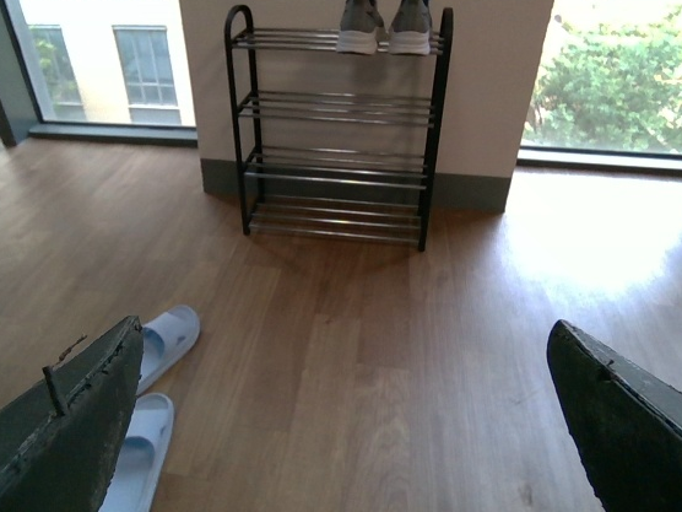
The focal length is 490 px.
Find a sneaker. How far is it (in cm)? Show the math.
Pixel: (361, 32)
Opposite edges: (342, 18), (382, 25)
Span in the image = √((382 − 342)² + (25 − 18)²) = 41 px
True span ≈ 8.3 cm
Depth = focal length × true span / span in the image = 490 × 8.3 / 41 = 99.2 cm
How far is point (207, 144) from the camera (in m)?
1.341
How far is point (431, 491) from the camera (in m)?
0.686
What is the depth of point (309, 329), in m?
0.948
